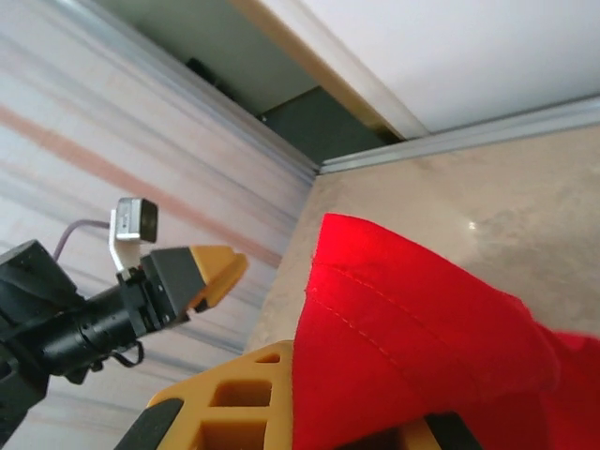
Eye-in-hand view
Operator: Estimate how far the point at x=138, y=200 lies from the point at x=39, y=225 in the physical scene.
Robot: Approximately 0.43 m.
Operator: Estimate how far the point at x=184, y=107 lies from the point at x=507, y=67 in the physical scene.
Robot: Approximately 0.61 m.
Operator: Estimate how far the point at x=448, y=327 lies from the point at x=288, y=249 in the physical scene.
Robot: Approximately 0.79 m.
